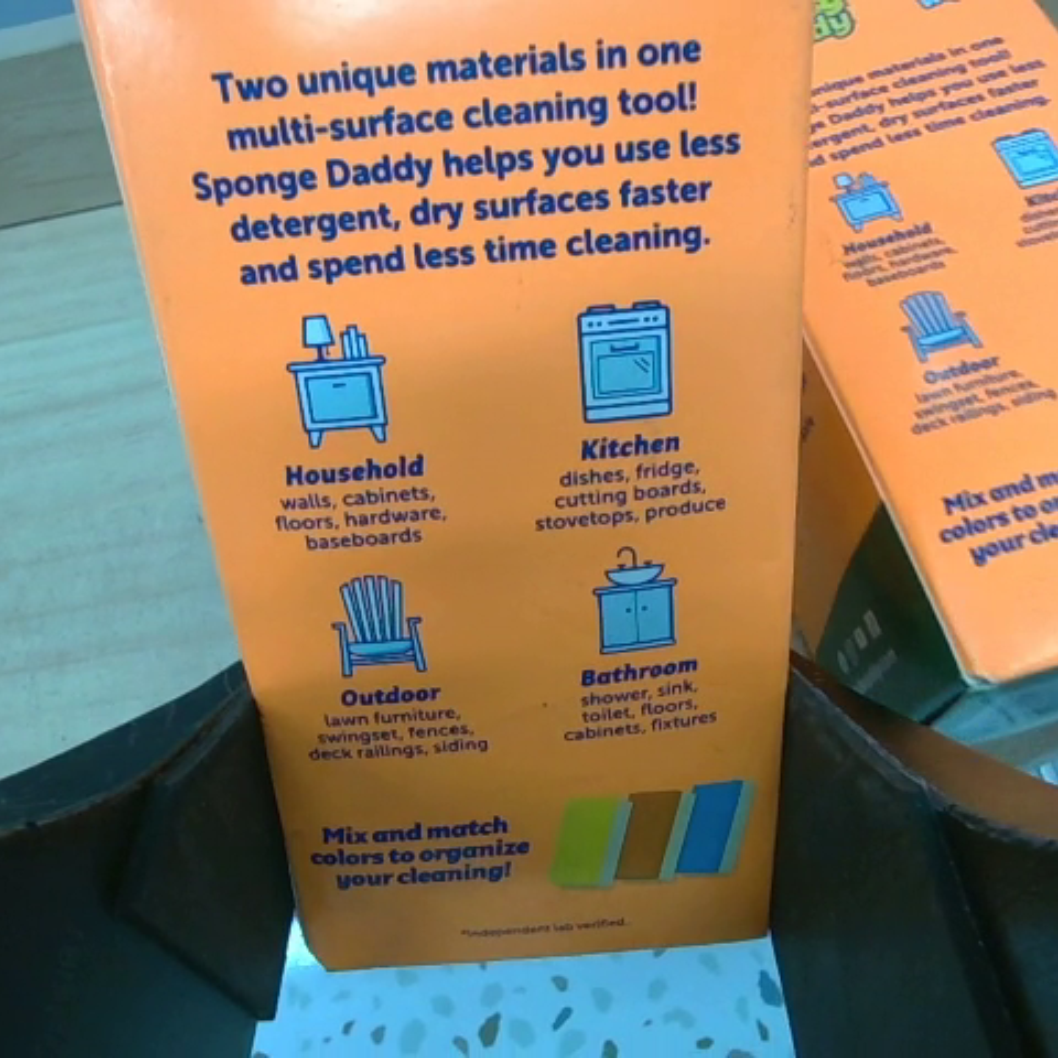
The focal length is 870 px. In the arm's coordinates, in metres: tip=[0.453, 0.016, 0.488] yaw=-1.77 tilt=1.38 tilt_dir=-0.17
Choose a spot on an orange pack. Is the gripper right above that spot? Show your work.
Orange pack: at (468, 252)
Spot straight below the gripper: (529, 646)
Offset right in the image ≈ 0.004 m
Offset up in the image ≈ 0.013 m
Image right, in the arm's axes = (cos(yaw), sin(yaw)) = (cos(-1.77), sin(-1.77)) = (-0.198, -0.980)
Image up, in the arm's axes = (-sin(yaw), cos(yaw)) = (0.980, -0.198)
Move = offset right × image right + offset up × image up = 0.004 × (-0.198, -0.980) + 0.013 × (0.980, -0.198) = (0.012, -0.006) m
New position = tip + move = (0.453, 0.016) + (0.012, -0.006) = (0.465, 0.010) m
Distance to move = √(0.012² + (-0.006)²) = 0.013 m
Lined up (within 0.02 m)? 0.013 < 0.02, so yes
